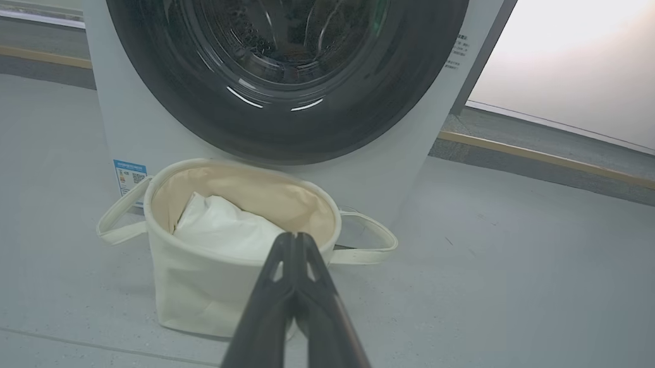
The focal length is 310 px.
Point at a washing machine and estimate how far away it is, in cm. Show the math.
Pixel: (296, 81)
Endpoints: (100, 106), (450, 106)
Span in the image = 450 − 100 = 350 px
Real span ≈ 61.0 cm
Depth = focal length × real span / span in the image = 310 × 61.0 / 350 = 54.0 cm
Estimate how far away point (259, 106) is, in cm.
52.8
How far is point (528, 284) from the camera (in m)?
0.803
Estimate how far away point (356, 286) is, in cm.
68.7
